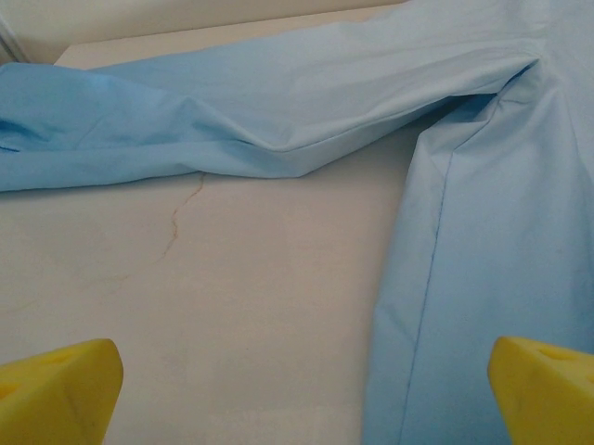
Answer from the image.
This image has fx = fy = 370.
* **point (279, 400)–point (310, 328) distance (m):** 0.032
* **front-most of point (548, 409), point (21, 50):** point (548, 409)
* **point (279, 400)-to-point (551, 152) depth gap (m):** 0.037
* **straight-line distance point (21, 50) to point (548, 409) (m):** 0.552
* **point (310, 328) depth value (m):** 0.161
